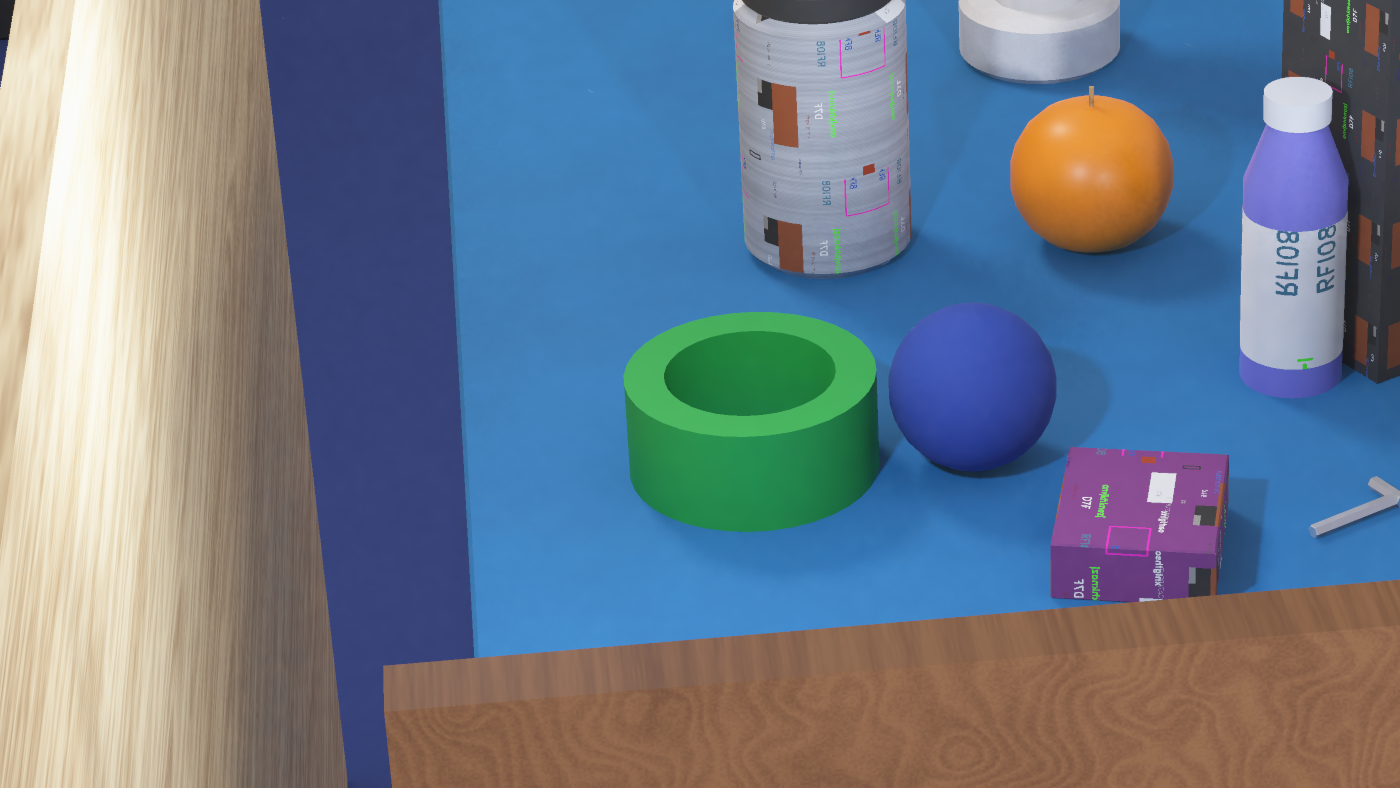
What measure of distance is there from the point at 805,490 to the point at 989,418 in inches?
3.37

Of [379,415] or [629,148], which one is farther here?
[379,415]

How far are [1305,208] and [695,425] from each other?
0.29 m

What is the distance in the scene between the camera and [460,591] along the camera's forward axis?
2.86 metres

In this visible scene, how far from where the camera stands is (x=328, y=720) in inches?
98.20

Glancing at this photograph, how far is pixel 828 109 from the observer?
1900 mm

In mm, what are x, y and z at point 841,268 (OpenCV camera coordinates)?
(68, -61, 1943)

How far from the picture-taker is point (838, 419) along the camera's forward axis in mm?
1743

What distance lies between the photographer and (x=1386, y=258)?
1.81 m

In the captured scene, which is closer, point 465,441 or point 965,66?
point 465,441

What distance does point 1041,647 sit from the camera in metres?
0.97

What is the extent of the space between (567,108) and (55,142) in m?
0.91

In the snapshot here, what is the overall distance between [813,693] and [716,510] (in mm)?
783

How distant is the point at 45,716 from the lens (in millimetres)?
1095

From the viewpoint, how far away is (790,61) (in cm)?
189.1

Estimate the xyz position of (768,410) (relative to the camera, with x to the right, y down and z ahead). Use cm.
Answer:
(3.1, 0.7, 183.1)

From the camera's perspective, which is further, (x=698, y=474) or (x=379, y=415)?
(x=379, y=415)
